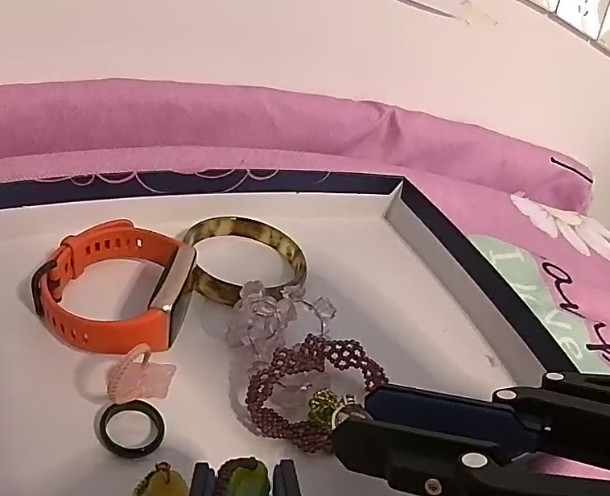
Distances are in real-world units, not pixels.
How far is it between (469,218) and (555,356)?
154mm

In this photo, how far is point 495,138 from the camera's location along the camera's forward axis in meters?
0.463

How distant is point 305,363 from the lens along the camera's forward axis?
0.595ft

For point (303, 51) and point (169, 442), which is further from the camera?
point (303, 51)

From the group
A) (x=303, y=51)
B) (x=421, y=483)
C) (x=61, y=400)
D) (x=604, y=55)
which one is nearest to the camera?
(x=421, y=483)

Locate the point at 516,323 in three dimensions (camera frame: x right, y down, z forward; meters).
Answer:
(0.110, 0.034, 0.238)

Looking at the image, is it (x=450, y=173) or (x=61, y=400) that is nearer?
(x=61, y=400)

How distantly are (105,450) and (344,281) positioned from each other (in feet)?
0.482

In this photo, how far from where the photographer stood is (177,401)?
16.4 centimetres

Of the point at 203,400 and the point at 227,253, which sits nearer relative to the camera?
the point at 203,400

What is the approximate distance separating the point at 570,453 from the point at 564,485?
0.049m

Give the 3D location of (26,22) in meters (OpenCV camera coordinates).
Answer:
(-0.162, -0.150, 0.249)

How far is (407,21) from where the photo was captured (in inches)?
14.34

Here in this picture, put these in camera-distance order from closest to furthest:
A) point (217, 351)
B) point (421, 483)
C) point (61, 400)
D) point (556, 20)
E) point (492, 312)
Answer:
point (421, 483), point (61, 400), point (217, 351), point (492, 312), point (556, 20)

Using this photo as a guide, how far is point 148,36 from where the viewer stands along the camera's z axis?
11.54 inches

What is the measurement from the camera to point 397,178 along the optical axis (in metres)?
0.308

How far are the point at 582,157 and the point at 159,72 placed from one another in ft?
1.692

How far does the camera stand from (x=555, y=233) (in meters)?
0.416

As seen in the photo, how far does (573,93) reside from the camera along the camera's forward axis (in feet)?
1.596

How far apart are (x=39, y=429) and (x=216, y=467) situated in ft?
0.200

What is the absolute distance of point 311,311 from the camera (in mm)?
203

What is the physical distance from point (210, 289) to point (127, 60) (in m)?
0.184

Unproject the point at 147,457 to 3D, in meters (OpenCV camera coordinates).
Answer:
(-0.050, 0.066, 0.142)
